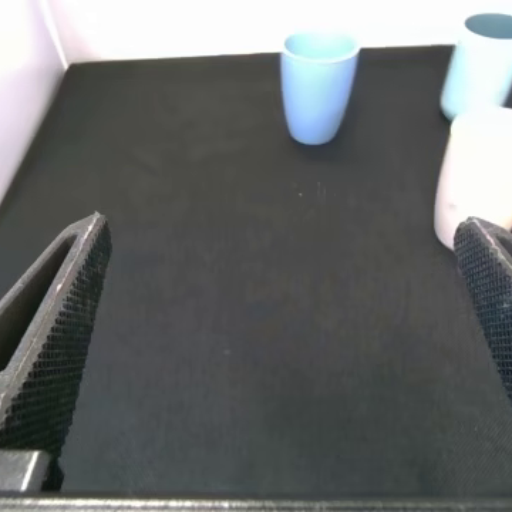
<question>will need to grip the blue cup near (313, 64), how wide is it</question>
<answer>About 0.069 metres.</answer>
<question>Length of the blue cup near (313, 64) (longest side)?</question>
<answer>About 0.113 metres.</answer>
<question>how far away is the blue cup near (313, 64) from the camera in this shot</question>
<answer>About 0.430 metres.</answer>
<question>How far is the blue cup near (313, 64) to the light blue tumbler near (494, 44)?</question>
<answer>About 0.177 metres.</answer>
